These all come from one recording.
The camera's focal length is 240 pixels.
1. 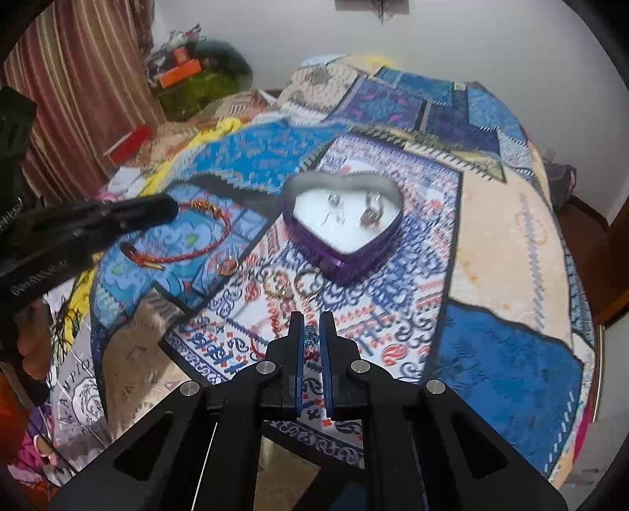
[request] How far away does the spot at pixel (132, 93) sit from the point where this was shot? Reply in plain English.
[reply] Close to 43.7 inches.
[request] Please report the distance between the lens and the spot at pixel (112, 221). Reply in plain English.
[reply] Close to 3.8 inches.
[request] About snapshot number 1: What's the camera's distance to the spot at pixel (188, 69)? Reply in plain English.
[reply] The depth is 41.1 inches.
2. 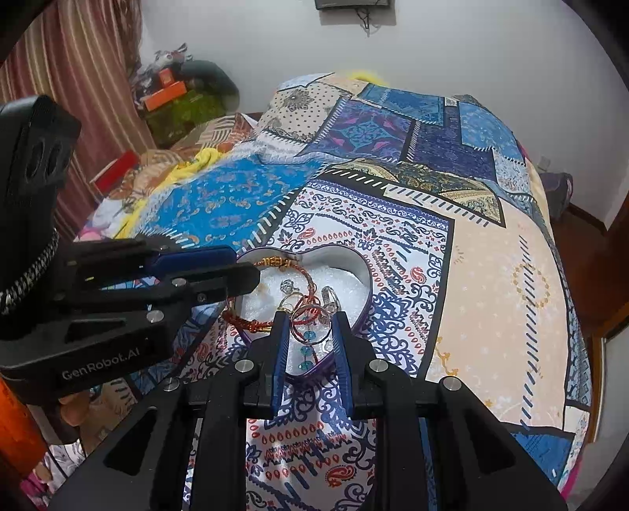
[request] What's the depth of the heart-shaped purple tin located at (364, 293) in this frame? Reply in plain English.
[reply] Around 6.0 inches.
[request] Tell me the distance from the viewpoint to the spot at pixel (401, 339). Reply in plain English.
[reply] That's 6.2 inches.
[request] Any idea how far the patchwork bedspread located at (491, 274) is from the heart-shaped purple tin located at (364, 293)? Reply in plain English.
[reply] ~5.7 inches
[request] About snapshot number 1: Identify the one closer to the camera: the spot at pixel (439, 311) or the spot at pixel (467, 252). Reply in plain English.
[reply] The spot at pixel (439, 311), by the look of it.
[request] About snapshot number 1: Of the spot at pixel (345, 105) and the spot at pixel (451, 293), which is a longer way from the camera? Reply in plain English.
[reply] That would be the spot at pixel (345, 105).
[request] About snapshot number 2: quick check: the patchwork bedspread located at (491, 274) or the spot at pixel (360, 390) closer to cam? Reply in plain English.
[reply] It looks like the spot at pixel (360, 390) is nearer.
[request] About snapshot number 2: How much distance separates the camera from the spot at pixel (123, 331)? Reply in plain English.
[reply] I'd say 2.4 inches.
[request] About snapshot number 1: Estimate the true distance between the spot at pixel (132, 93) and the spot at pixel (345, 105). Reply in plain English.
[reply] I get 67.6 inches.
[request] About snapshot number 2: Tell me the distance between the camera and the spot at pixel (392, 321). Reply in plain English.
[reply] Estimated at 6.7 inches.
